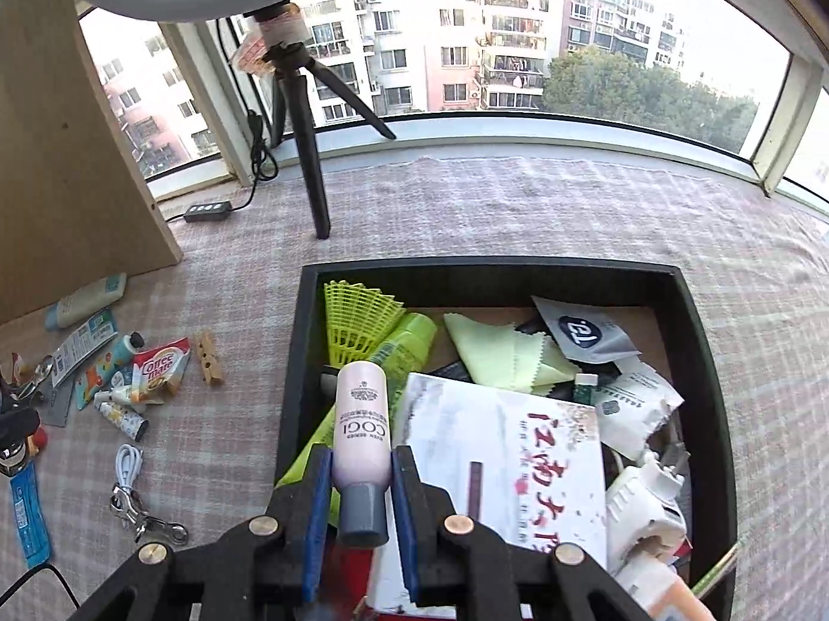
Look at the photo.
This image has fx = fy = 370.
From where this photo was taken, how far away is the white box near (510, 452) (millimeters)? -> About 170 millimeters from the camera.
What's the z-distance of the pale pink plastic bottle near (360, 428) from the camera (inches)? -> It's about 4.6 inches away.
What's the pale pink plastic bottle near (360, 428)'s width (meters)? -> It measures about 0.018 meters.
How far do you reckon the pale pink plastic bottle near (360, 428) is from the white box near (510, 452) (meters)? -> That's roughly 0.096 meters.
